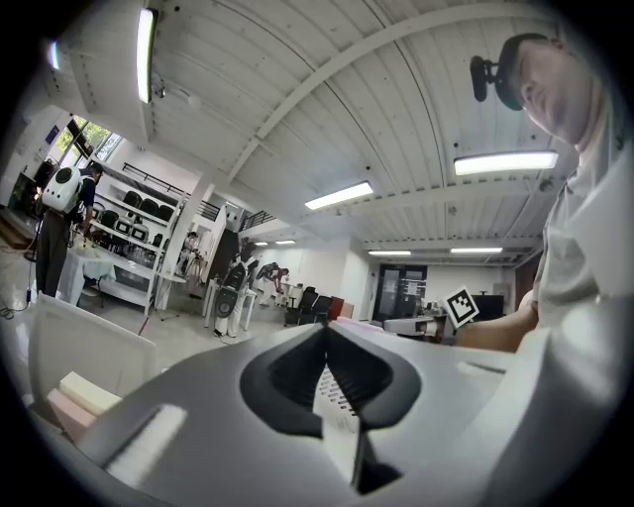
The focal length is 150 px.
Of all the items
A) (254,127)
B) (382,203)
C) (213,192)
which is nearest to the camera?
(254,127)

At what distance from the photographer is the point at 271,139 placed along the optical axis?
1.74 metres

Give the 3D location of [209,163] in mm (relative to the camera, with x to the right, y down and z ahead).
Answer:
(-2254, -1800, 2388)

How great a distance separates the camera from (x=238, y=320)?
2.15 metres

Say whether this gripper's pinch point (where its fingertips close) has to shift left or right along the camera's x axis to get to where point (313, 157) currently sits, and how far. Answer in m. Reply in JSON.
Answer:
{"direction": "left", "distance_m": 0.097}

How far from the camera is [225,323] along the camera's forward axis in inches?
78.78

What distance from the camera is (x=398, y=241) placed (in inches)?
154.00

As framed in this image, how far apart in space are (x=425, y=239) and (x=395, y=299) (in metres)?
2.04

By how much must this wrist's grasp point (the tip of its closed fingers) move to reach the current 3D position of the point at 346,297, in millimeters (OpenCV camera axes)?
(737, 1240, 3929)

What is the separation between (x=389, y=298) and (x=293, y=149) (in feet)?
15.20

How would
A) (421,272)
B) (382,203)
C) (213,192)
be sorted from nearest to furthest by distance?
(382,203), (421,272), (213,192)

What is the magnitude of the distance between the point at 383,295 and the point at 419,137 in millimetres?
4306

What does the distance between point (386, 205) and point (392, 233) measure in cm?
147.8

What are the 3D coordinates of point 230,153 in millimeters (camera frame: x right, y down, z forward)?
(-1559, -1709, 2106)

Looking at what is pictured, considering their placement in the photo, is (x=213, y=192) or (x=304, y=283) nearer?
(x=304, y=283)

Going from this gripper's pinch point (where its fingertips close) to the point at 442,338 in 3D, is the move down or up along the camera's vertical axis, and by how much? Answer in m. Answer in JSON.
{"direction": "down", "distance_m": 0.113}

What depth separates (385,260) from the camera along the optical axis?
4659 millimetres

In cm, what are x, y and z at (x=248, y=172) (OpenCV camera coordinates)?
(-139.8, -154.6, 256.4)

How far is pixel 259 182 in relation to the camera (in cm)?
283.1

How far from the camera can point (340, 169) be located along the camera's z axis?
2.10m

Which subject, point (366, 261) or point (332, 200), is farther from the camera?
point (366, 261)

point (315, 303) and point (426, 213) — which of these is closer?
point (426, 213)

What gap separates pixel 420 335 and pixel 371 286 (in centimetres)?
472.5

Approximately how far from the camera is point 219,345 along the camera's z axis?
1.66 meters

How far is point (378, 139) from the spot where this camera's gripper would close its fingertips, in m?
2.04

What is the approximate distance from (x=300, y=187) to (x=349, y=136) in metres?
1.44

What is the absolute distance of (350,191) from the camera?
190.5cm
